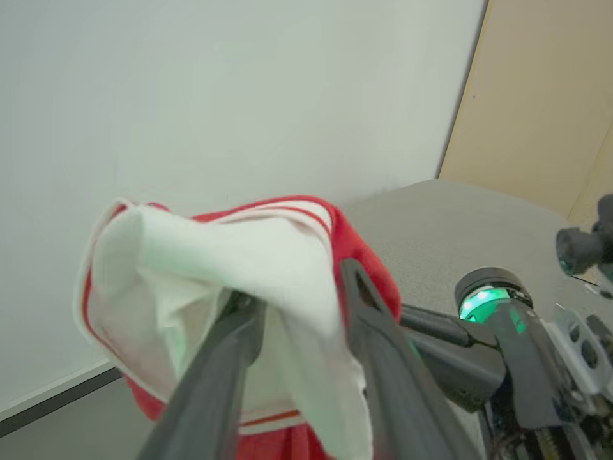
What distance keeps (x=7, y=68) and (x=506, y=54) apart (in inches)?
63.61

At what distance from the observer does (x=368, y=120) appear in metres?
1.046

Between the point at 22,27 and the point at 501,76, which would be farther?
the point at 501,76

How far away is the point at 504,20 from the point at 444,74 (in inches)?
12.27

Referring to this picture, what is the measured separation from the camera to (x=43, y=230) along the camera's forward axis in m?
0.488

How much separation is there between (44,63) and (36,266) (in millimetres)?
319

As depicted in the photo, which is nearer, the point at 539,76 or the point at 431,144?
the point at 539,76

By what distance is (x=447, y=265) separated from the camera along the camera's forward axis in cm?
59.8

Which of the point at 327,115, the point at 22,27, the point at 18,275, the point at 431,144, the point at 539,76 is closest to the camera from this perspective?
the point at 22,27

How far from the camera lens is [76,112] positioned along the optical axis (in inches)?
18.60

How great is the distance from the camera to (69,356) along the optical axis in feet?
1.911

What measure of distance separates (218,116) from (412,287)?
20.06 inches

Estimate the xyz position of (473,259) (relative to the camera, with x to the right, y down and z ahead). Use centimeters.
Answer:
(33.6, 6.0, 63.2)

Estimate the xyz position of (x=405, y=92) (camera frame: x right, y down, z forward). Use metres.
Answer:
(0.357, -0.494, 1.150)

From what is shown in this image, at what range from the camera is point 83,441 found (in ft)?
1.836

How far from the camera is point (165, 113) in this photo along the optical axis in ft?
1.887

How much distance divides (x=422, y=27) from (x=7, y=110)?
1170mm

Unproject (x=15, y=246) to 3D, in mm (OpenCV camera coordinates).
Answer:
(-464, 25, 466)

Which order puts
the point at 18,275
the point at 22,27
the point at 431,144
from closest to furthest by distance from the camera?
the point at 22,27 → the point at 18,275 → the point at 431,144

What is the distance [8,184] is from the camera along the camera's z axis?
0.436 metres

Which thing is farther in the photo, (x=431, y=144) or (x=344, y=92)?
(x=431, y=144)

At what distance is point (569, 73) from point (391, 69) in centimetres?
66.1

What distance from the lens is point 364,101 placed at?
3.266ft
